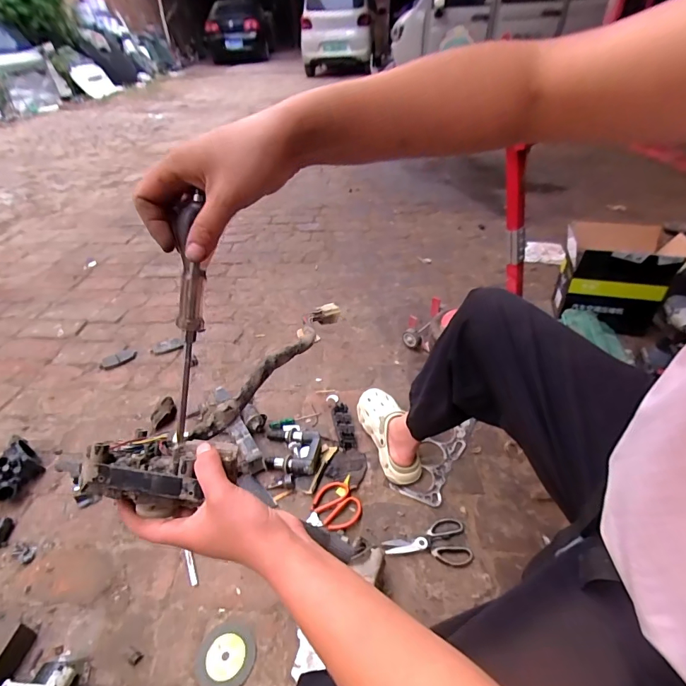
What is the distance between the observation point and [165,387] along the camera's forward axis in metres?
1.248

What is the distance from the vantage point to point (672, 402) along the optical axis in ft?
0.886

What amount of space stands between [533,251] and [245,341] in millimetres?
1366

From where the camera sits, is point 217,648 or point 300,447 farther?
point 300,447

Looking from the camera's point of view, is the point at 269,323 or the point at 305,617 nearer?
the point at 305,617

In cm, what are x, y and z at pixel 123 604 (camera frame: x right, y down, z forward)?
(-42.6, 50.7, 78.2)

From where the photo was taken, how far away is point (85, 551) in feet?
2.884

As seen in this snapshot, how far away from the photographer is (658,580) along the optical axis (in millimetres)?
293

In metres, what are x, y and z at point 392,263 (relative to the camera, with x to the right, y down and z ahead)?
(0.226, -0.361, 1.849)

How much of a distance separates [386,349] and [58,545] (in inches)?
39.73

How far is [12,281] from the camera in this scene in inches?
68.94

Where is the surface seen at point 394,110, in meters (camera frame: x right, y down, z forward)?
(0.041, -0.184, 0.322)

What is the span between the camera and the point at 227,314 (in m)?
1.561

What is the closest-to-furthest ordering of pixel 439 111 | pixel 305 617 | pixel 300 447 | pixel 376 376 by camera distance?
1. pixel 305 617
2. pixel 439 111
3. pixel 300 447
4. pixel 376 376

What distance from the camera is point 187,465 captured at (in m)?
0.334

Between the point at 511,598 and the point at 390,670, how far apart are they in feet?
0.545

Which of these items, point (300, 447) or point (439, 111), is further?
point (300, 447)

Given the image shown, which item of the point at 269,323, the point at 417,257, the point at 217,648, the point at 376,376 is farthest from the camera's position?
the point at 417,257

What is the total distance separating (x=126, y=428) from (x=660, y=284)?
1.604 meters

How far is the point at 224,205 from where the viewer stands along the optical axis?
29.8 cm

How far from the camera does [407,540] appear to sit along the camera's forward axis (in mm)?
859

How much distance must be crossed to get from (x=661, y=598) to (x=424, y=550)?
60.8cm

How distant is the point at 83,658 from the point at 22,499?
1.383ft
